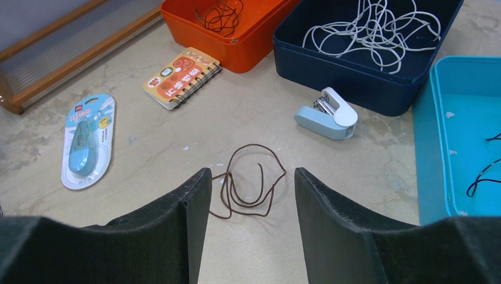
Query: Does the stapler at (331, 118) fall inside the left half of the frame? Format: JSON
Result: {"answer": "no"}
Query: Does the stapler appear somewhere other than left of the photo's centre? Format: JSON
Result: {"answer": "yes"}
